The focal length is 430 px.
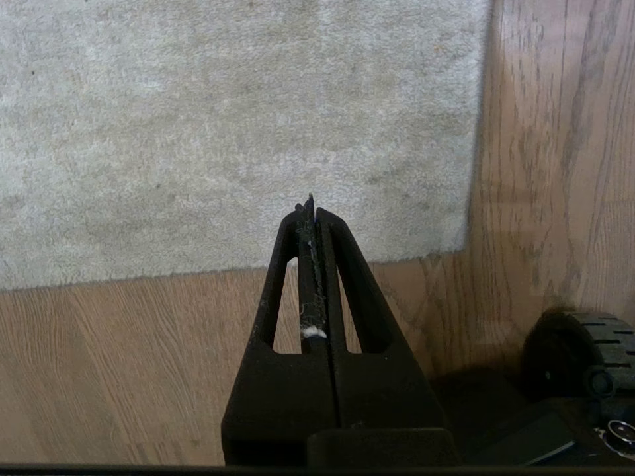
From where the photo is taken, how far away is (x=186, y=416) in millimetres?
597

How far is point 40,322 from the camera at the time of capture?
52.5cm

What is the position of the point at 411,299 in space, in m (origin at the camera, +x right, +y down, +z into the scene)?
(0.115, 0.076, 0.545)

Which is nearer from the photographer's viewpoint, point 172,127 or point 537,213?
point 172,127

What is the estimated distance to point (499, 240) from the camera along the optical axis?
520 millimetres

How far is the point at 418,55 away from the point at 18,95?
399 mm

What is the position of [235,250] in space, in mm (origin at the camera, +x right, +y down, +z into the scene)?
(-96, 15, 490)

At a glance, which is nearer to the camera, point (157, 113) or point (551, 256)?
point (157, 113)

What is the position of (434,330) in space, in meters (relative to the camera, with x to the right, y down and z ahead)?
(0.148, 0.119, 0.565)

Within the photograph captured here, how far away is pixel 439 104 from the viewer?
1.442 feet

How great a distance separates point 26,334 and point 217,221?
0.316m

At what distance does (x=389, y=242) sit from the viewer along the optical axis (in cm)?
48.7

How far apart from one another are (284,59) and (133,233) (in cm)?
25.2

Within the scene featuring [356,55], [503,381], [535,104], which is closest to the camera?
[356,55]

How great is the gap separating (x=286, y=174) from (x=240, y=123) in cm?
7.1

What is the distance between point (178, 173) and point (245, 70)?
5.01 inches

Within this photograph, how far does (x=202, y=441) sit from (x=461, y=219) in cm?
47.8

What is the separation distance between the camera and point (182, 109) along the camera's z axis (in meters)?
0.427

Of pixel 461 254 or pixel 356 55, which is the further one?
pixel 461 254

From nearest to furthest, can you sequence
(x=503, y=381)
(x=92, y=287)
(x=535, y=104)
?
(x=535, y=104), (x=92, y=287), (x=503, y=381)

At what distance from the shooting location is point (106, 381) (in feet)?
1.860

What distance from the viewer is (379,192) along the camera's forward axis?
468 mm

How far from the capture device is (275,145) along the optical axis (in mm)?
447
